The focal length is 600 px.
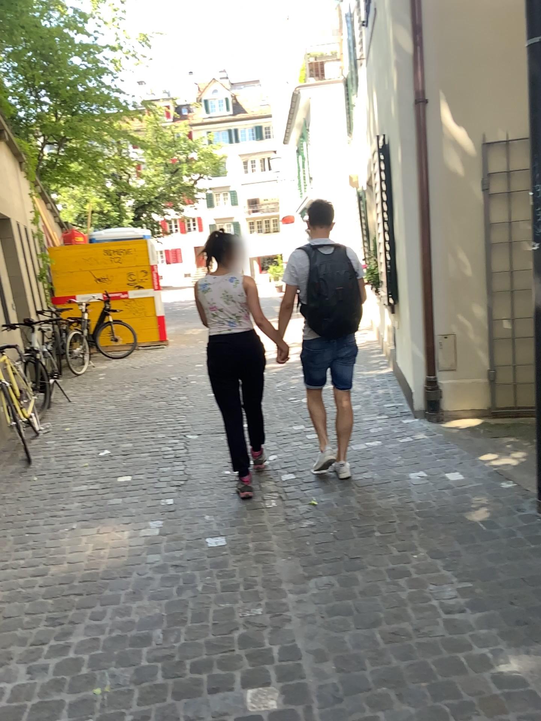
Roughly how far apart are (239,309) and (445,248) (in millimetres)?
1906

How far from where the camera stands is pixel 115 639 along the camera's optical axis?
7.79 ft

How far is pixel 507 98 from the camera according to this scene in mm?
4422

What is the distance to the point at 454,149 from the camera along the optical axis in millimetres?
4574

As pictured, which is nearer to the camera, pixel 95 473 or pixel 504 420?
pixel 95 473

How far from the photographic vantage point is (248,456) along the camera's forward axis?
3992 millimetres

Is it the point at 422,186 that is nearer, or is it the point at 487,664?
the point at 487,664

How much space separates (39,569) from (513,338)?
3.71 meters

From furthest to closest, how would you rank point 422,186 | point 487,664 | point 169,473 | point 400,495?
point 422,186
point 169,473
point 400,495
point 487,664

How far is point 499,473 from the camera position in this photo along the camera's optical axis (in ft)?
12.2

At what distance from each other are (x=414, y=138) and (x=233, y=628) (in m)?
3.73

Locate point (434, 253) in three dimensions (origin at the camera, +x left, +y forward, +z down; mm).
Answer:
(-1274, 4738, -824)

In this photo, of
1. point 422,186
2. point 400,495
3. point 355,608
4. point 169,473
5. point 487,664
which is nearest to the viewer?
point 487,664

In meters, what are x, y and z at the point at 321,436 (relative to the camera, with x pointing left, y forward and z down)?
(-0.33, 3.99, 0.52)

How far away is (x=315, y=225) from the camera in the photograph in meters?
3.58

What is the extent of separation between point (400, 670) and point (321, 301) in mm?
2027

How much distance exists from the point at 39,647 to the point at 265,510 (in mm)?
1508

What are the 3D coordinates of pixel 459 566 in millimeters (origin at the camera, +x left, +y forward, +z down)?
(-843, 2711, 934)

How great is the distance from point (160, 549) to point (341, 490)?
3.93 feet

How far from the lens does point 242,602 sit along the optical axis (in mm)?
2578

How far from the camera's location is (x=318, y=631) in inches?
92.5

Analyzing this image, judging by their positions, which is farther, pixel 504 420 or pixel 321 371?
pixel 504 420

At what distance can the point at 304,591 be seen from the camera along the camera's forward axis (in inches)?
104
